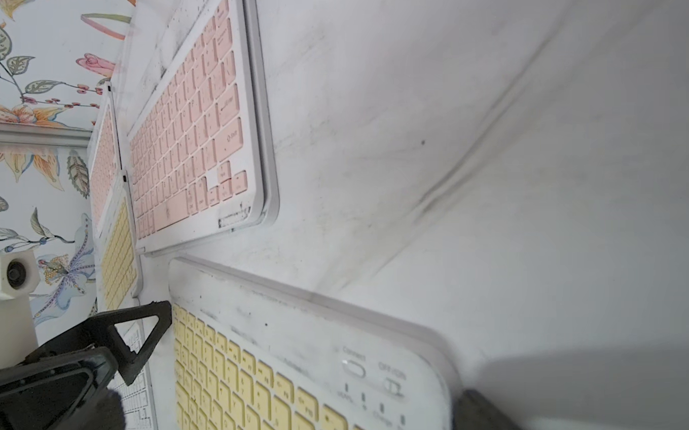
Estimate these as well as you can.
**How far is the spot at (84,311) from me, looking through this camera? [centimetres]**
64.9

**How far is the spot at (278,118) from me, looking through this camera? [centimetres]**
16.3

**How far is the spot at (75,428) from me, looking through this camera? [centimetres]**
6.7

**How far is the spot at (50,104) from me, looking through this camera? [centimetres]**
54.7

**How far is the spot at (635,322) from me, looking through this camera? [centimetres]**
8.2

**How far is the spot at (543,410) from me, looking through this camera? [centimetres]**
9.3

